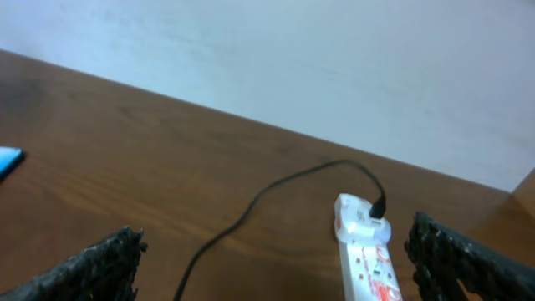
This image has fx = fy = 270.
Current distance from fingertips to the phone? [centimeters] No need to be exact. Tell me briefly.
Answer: roughly 44 cm
